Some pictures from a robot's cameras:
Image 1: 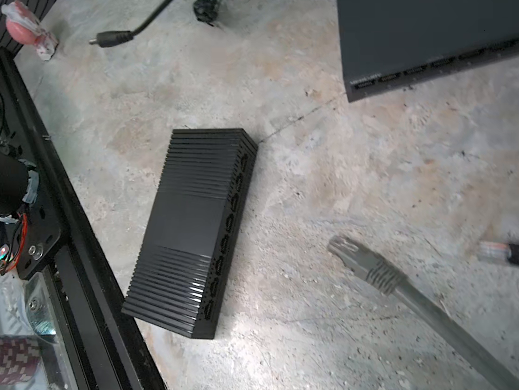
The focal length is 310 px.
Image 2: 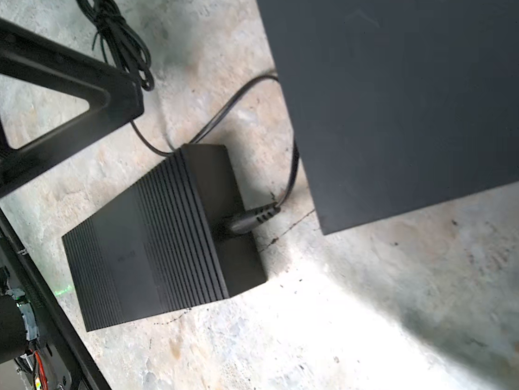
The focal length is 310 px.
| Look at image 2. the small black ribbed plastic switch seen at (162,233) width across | 64 mm. |
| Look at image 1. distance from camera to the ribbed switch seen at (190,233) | 221 mm. |
